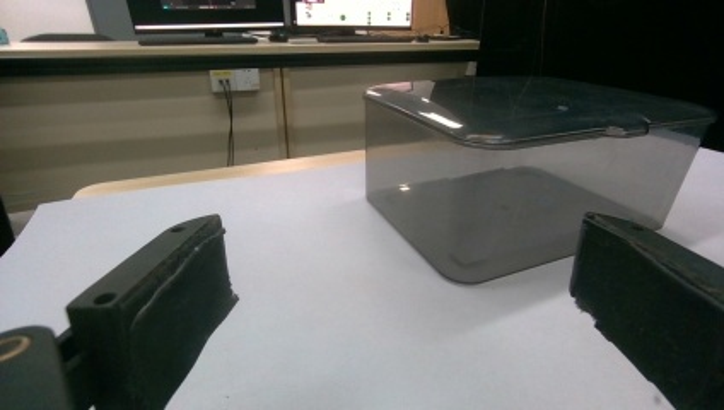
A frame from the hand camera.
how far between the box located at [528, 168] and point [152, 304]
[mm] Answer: Roughly 208 mm in a straight line.
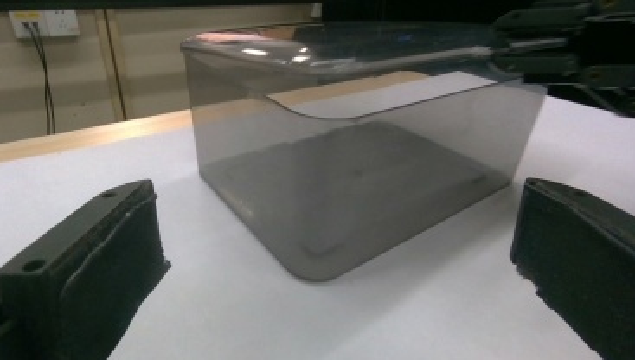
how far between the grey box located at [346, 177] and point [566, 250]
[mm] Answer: Roughly 107 mm in a straight line.
